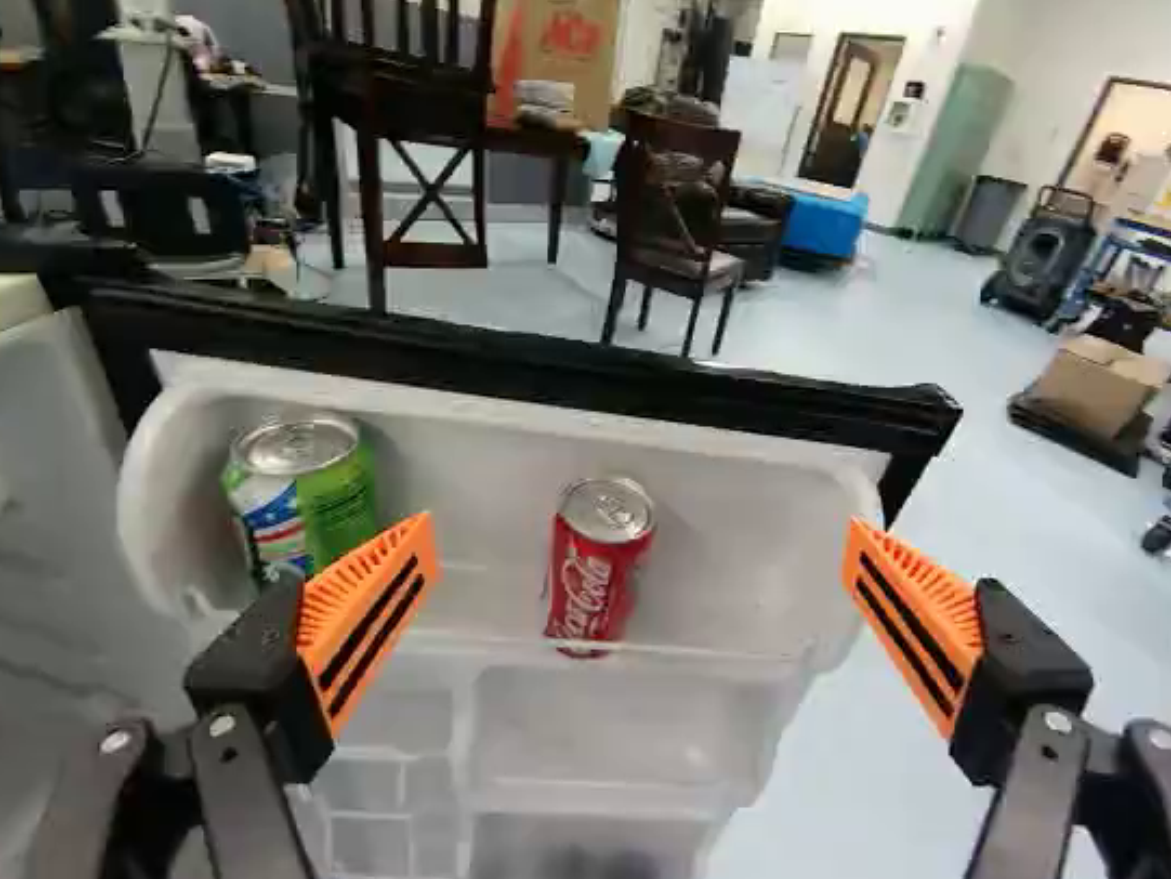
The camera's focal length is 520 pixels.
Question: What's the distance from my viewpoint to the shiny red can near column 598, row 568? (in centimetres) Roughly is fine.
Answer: Depth: 27 centimetres.

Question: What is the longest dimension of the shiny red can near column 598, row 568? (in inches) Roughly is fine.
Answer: 4 inches, roughly.

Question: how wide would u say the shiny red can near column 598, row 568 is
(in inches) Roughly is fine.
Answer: I'd put it at 2 inches.

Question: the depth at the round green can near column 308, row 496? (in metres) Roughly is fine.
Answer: Depth: 0.24 metres.

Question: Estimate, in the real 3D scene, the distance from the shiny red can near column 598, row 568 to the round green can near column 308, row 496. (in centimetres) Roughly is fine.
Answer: Roughly 14 centimetres in a straight line.

